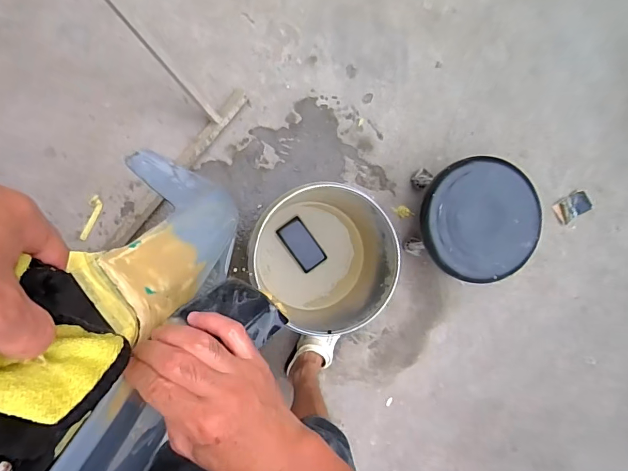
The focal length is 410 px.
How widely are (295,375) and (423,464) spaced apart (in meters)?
0.523

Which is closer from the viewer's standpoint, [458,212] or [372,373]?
[458,212]

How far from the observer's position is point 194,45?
3.613ft

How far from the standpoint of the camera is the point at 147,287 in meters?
0.328

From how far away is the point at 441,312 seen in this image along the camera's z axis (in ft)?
4.049

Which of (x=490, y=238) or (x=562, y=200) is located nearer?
(x=490, y=238)

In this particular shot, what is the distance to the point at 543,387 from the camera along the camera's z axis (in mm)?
1286

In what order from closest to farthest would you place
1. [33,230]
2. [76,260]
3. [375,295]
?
[33,230] < [76,260] < [375,295]

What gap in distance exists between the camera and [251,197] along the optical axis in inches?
44.42

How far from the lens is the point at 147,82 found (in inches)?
42.67

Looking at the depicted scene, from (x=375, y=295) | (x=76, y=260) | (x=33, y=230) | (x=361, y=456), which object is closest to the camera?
(x=33, y=230)

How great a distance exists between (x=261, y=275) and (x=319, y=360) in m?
0.289

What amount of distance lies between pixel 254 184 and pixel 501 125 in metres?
0.771

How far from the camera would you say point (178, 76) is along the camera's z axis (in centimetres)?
96.1

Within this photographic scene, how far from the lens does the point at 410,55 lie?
121.4 centimetres

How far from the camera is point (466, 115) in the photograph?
1.223 meters

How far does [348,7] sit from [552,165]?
74.8cm

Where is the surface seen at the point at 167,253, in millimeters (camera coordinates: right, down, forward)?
(-137, 17, 381)

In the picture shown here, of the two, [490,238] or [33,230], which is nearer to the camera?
[33,230]

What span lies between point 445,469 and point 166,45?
1.452m

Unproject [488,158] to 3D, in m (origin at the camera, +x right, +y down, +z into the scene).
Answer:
(0.423, -0.187, 1.018)

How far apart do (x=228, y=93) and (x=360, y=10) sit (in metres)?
0.456

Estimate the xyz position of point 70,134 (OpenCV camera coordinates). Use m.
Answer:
(-0.624, -0.258, 1.042)
